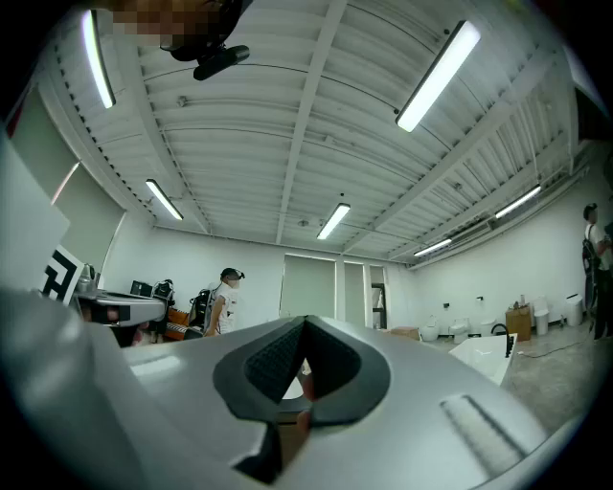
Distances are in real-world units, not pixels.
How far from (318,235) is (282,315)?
6.889ft

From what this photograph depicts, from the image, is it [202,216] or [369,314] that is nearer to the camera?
[202,216]

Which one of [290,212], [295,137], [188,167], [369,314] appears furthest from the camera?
[369,314]

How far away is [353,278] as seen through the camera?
415.0 centimetres

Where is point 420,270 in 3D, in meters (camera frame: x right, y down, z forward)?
(4.075, 0.925, 4.374)

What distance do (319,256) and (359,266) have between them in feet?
4.538

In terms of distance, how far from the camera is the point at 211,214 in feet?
9.362

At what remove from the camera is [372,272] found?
4.500 meters

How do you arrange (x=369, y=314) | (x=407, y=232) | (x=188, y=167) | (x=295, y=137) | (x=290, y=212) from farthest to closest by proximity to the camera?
(x=369, y=314) > (x=407, y=232) > (x=290, y=212) > (x=188, y=167) > (x=295, y=137)

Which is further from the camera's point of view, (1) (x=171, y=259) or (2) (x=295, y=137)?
(1) (x=171, y=259)

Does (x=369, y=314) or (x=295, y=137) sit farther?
(x=369, y=314)

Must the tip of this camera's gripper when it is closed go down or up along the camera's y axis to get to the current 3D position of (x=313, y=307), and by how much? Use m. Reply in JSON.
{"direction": "down", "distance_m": 1.573}

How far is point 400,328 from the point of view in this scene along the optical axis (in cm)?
258.5

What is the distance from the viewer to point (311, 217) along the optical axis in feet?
7.899

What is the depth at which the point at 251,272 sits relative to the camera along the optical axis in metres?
3.399

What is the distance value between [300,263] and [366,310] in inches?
94.11

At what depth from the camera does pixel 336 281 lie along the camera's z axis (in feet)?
12.783

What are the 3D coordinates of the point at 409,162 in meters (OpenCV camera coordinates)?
(1.337, -1.072, 1.494)

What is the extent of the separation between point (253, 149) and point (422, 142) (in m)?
2.037

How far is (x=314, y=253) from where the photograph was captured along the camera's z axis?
408.2 centimetres

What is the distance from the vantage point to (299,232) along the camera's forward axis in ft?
11.207

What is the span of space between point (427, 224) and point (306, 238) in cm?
296.3

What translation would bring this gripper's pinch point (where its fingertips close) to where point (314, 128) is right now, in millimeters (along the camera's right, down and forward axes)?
(94, -1280, 1181)

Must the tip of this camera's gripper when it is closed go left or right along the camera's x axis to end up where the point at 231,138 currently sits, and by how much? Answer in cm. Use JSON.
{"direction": "left", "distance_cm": 87.1}

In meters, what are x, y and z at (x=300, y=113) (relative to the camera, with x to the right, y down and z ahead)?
(-0.054, -1.168, 1.024)

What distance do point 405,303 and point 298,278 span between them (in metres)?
3.803

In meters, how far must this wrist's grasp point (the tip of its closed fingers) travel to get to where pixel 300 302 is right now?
3.685
